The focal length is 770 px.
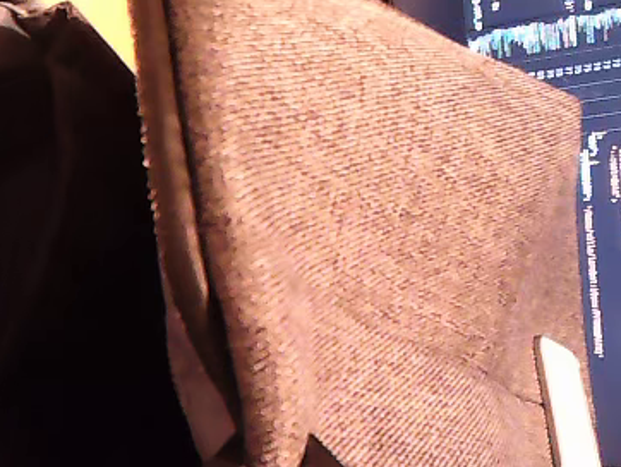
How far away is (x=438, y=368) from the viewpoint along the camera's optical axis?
16.0cm

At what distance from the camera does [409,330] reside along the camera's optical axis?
15.7 centimetres

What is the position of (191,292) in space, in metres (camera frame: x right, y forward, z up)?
(-0.018, 0.118, -0.009)

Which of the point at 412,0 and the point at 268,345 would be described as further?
the point at 412,0

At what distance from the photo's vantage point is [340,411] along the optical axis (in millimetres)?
135

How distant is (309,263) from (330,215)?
0.012 m

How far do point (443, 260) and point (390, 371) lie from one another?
3.4cm

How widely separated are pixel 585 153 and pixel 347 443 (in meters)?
0.461

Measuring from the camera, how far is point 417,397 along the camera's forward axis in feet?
0.497

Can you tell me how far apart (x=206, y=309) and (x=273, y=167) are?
3.0cm

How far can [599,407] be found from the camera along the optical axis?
0.547 metres

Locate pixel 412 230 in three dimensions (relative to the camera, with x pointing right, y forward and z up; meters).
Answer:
(0.021, 0.165, 0.000)

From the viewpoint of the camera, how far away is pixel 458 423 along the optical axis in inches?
6.24

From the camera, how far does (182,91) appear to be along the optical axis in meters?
0.122

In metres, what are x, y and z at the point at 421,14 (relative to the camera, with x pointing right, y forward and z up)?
(0.079, 0.581, 0.156)

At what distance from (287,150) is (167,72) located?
0.085ft

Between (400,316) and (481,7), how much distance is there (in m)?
0.456

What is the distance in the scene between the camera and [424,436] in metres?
0.148

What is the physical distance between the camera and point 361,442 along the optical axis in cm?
13.5
